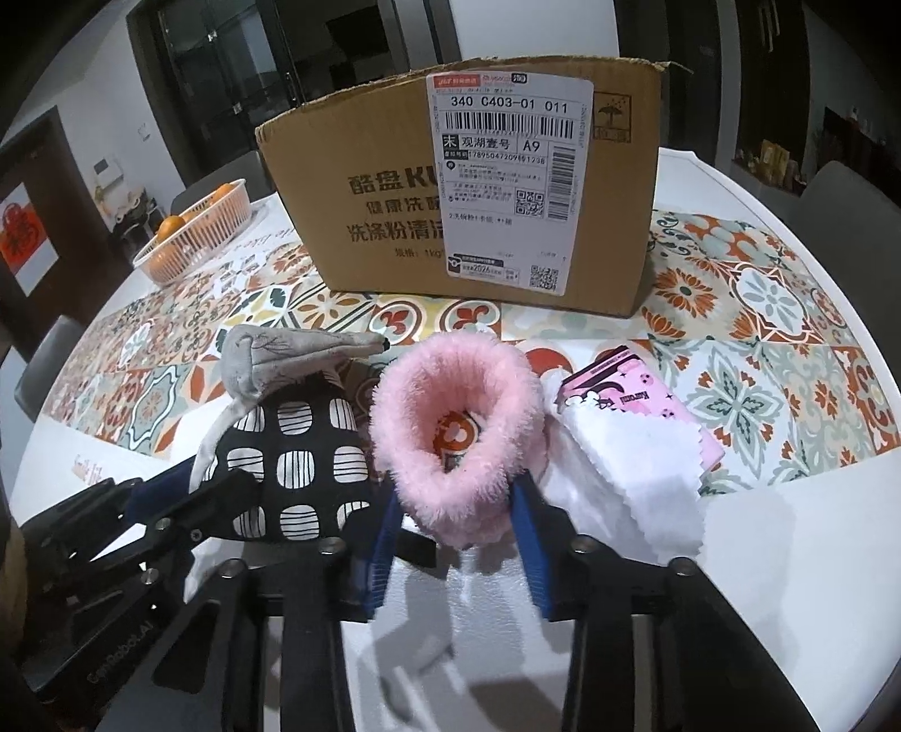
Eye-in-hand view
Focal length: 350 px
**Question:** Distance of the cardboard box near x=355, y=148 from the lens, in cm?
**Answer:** ~15.1 centimetres

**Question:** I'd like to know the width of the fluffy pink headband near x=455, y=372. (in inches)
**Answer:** ~2.4 inches

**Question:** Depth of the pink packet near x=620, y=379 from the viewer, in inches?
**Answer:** ~5.5 inches

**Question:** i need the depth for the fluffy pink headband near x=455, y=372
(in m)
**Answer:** ~0.138 metres

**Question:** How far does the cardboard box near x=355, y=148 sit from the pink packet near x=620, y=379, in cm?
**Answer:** ~18.0 centimetres

